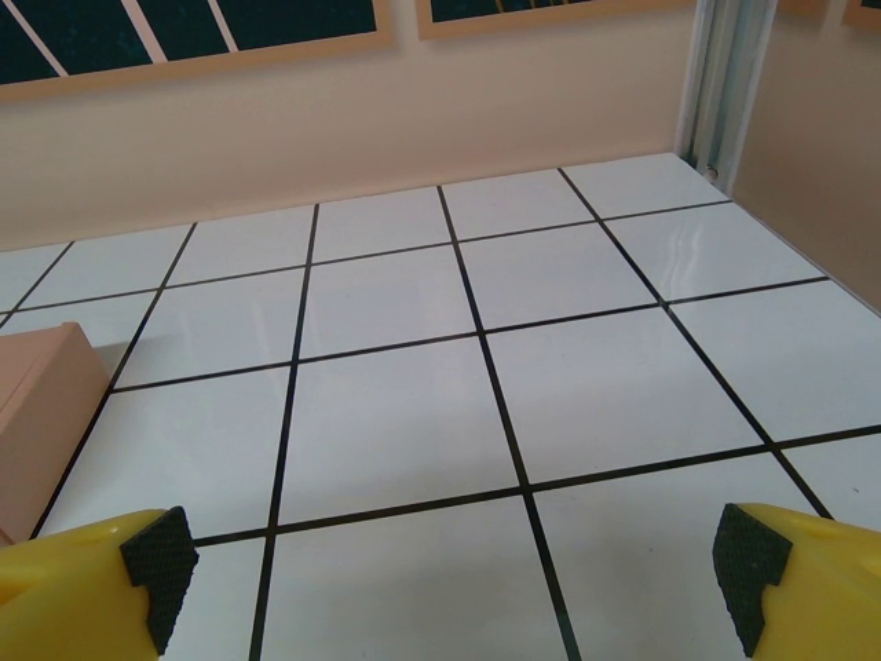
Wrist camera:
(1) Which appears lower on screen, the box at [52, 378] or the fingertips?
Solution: the fingertips
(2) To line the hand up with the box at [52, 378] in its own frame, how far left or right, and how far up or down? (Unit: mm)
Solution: left by 180; down by 55
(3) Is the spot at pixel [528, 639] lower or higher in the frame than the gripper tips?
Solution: lower
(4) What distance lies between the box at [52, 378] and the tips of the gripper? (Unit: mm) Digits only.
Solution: 236
